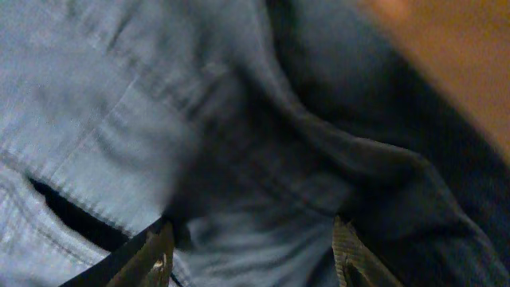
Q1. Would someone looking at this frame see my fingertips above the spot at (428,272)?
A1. Yes.

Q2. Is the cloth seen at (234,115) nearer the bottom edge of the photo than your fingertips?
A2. No.

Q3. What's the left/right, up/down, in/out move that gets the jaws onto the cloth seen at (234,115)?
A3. It's 1 cm left, 4 cm up and 3 cm forward.

